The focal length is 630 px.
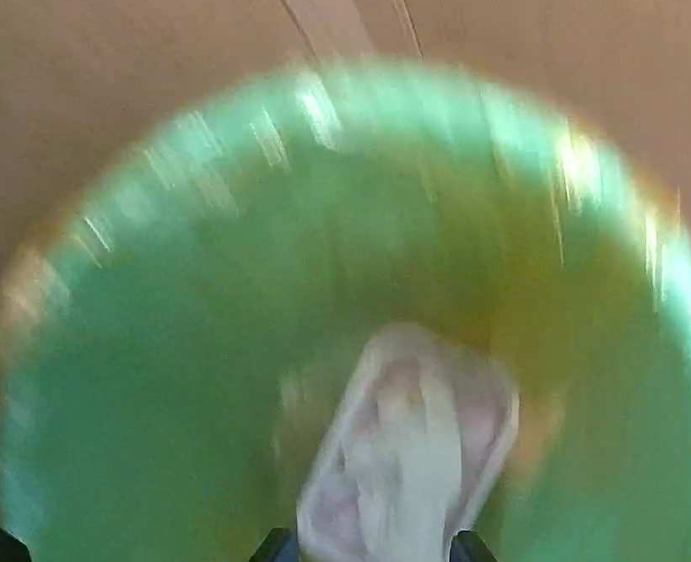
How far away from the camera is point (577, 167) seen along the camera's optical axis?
0.707 feet

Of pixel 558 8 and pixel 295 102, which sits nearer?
pixel 295 102

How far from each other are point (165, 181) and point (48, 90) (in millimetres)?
73

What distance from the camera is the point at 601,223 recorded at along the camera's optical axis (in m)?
0.21

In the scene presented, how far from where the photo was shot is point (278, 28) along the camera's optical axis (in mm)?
358

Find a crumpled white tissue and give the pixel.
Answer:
[407, 468]

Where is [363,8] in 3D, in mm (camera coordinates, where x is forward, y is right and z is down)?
(396, 10, -185)

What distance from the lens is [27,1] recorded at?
8.61 inches

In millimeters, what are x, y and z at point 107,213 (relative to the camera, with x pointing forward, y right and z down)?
(250, -99, -31)

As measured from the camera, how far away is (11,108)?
0.24 meters

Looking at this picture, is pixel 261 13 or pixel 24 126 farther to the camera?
pixel 261 13

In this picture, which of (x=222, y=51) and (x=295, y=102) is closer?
(x=295, y=102)

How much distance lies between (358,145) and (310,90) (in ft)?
0.10

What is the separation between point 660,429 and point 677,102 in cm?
20.3

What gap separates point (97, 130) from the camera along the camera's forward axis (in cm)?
28.4

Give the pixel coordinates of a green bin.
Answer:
(162,367)

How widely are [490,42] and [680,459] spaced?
0.27 meters

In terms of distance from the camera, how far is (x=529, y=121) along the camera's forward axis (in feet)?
0.73

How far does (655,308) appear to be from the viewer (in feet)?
0.68
